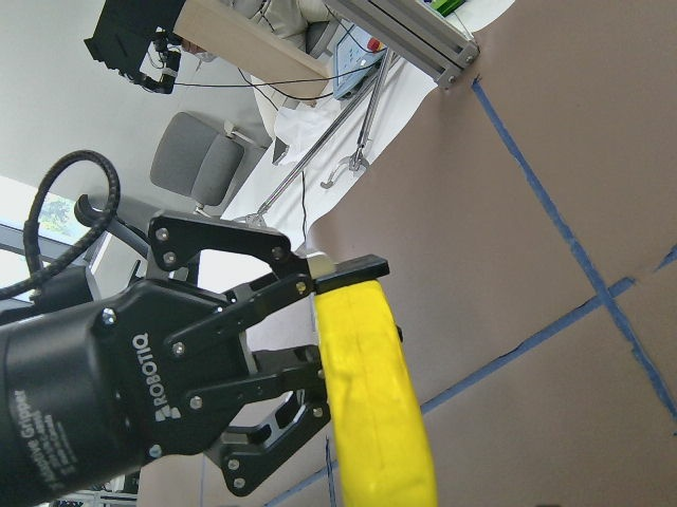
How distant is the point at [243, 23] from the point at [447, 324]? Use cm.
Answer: My estimate is 96.6 cm.
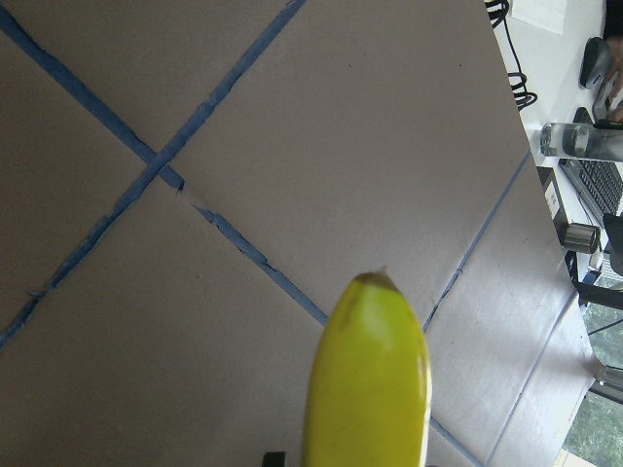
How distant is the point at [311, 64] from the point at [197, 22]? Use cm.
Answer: My estimate is 10.4 cm.
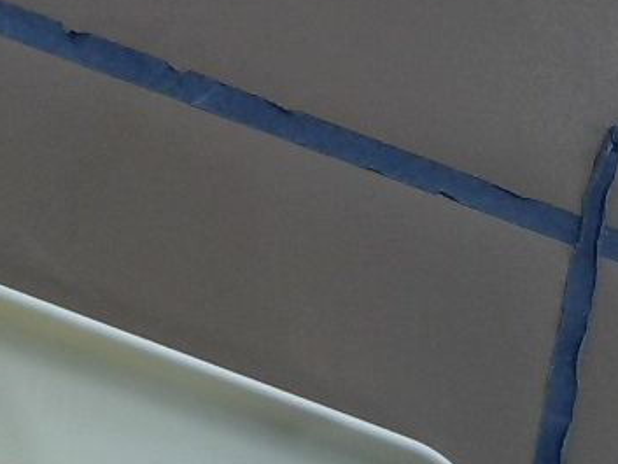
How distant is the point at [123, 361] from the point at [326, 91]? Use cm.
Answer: My estimate is 9.7 cm.
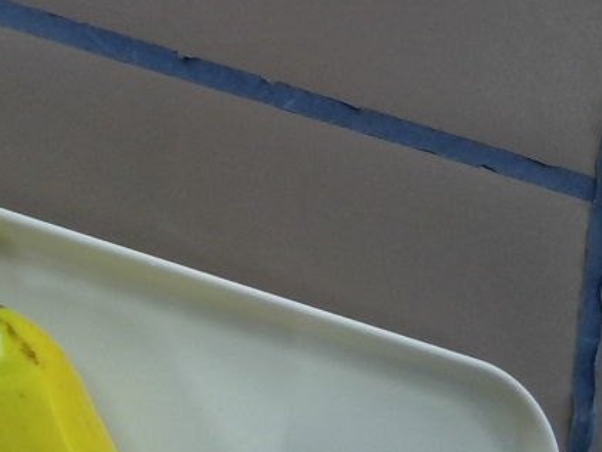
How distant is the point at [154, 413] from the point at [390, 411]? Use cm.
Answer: My estimate is 7.6 cm.
